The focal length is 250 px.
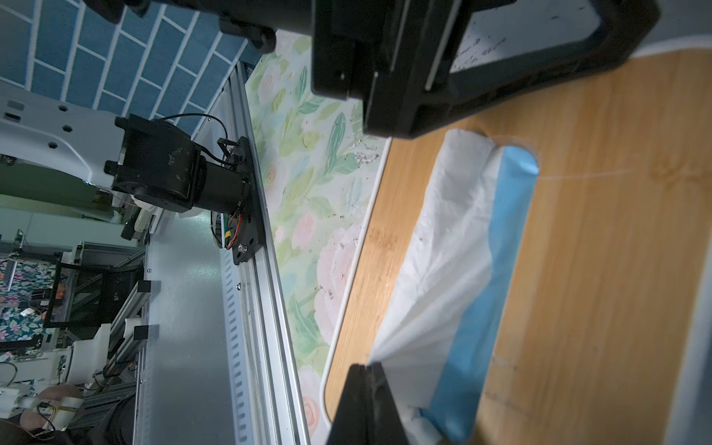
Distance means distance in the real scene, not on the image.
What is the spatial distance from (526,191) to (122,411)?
0.966m

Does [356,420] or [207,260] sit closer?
[356,420]

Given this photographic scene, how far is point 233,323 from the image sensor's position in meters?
0.356

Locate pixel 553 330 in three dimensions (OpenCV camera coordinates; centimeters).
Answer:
(6.5, 3.1, 8.3)

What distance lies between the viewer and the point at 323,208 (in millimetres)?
277

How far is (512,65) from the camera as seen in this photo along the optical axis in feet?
0.270

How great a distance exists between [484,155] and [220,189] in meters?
0.345

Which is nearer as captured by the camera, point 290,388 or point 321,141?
point 290,388

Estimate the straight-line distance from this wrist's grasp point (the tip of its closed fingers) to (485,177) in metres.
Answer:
0.088

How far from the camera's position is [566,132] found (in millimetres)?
94

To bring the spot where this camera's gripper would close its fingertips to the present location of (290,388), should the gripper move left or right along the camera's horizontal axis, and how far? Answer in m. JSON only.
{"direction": "left", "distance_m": 0.073}

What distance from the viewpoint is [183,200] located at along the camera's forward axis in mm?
315

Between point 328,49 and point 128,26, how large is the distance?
1.909 ft

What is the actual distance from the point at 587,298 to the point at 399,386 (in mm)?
70

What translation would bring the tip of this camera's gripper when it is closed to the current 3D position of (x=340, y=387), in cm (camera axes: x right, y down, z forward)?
(-1.2, 3.5, 5.0)

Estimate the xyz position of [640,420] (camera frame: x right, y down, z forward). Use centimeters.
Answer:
(7.9, 5.0, 7.0)

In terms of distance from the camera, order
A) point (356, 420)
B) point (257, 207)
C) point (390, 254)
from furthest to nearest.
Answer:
point (257, 207), point (390, 254), point (356, 420)

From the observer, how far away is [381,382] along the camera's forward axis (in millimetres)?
81

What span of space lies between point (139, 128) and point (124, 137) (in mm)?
17

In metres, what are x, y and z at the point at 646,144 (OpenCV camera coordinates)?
(0.092, -0.026, 0.080)

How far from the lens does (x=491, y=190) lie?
10.1 centimetres

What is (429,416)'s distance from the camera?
0.099 m

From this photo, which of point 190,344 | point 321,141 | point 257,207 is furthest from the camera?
point 190,344

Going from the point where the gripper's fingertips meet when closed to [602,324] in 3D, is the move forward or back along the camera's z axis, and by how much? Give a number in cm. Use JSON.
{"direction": "back", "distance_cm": 1.8}

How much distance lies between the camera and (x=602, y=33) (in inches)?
3.05

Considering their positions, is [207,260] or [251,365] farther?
[207,260]

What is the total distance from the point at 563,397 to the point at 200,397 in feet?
1.531
